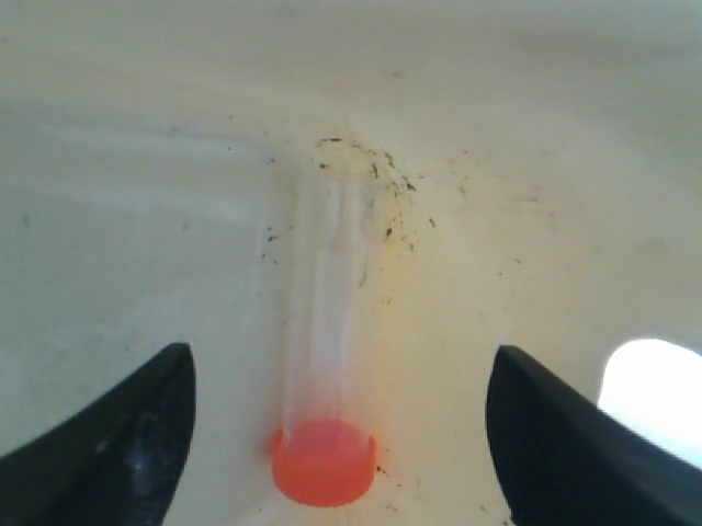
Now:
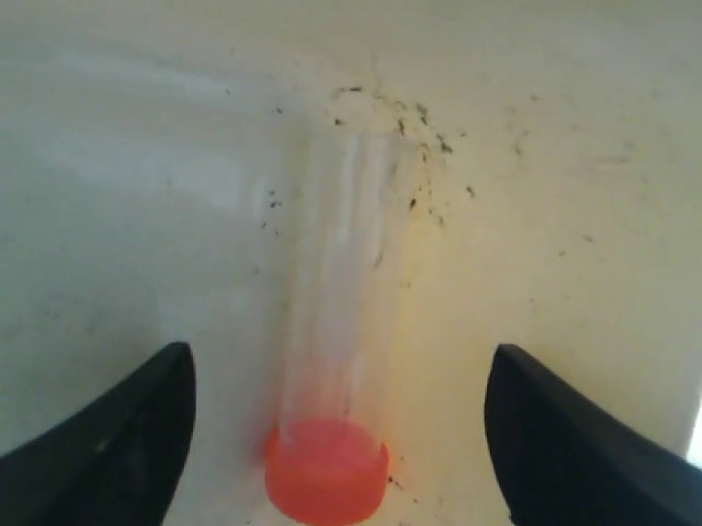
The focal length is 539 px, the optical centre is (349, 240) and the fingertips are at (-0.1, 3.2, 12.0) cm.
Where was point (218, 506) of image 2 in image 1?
[232, 497]
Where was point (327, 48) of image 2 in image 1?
[309, 109]
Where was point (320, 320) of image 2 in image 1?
[314, 334]
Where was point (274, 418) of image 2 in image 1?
[278, 420]
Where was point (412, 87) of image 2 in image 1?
[380, 139]
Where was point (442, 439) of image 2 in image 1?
[420, 431]
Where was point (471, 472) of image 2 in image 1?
[444, 458]
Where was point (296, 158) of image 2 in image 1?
[289, 198]
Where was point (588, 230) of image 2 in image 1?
[517, 255]
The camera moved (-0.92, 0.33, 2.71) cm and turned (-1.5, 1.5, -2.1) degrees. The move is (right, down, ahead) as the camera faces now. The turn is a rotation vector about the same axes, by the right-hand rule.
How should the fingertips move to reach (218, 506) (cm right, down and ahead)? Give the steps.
Same point in image 1: (232, 497)
Lens distortion: small
Without the rotation = (232, 497) rotated by (1.5, -1.5, 2.1) degrees = (210, 477)
Disparity in y = 477 − 506 = -29 px
Pixels from centre = 477 − 240 = 237 px
Depth = (focal length × move down − pixels from centre × move ahead) ÷ disparity = (539 × 0.33 − 237 × 2.71) ÷ (-29) = (177.87 − 642.27) ÷ (-29) = -464.4 ÷ (-29) = 16.0 cm
Right of the camera = (x − centre x) × depth ÷ focal length = (218 − 349) × 16.0 ÷ 539 = -3.9 cm
Down from the camera = (y − centre y) × depth ÷ focal length = (506 − 240) × 16.0 ÷ 539 = 7.9 cm
Offset = (right, down, depth) − fingertips = (-3.9, 7.9, 16.0) − (-0.1, 3.2, 12.0) = (-3.8, 4.7, 4.0) cm
Between the fingers? no
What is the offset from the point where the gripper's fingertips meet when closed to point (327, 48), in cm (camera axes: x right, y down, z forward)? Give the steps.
Same point in image 1: (309, 109)
Lens distortion: small
Without the rotation = (309, 109) rotated by (1.5, -1.5, 2.1) degrees = (300, 92)
Disparity in y = 92 − 48 = 44 px
Pixels from centre = 92 − 240 = -148 px
Depth = (focal length × move down − pixels from centre × move ahead) ÷ disparity = (539 × 0.33 − (-148) × 2.71) ÷ 44 = (177.87 − (-401.08)) ÷ 44 = 578.95 ÷ 44 = 13.2 cm
Right of the camera = (x − centre x) × depth ÷ focal length = (327 − 349) × 13.2 ÷ 539 = -0.5 cm
Down from the camera = (y − centre y) × depth ÷ focal length = (48 − 240) × 13.2 ÷ 539 = -4.7 cm
Offset = (right, down, depth) − fingertips = (-0.5, -4.7, 13.2) − (-0.1, 3.2, 12.0) = (-0.4, -7.9, 1.2) cm
Between the fingers? no
